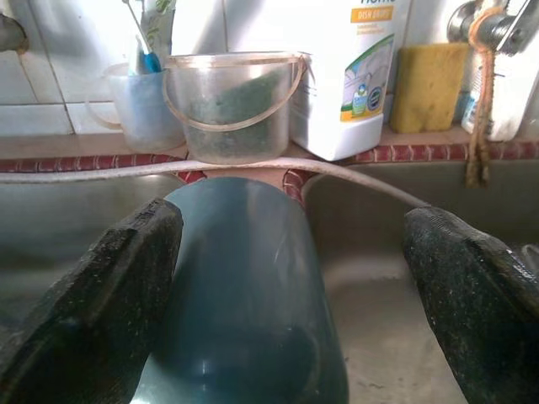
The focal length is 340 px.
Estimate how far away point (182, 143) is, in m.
0.367
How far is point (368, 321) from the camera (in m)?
0.364
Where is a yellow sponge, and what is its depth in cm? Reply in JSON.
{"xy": [431, 69], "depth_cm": 35.2}
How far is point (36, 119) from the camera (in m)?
0.396
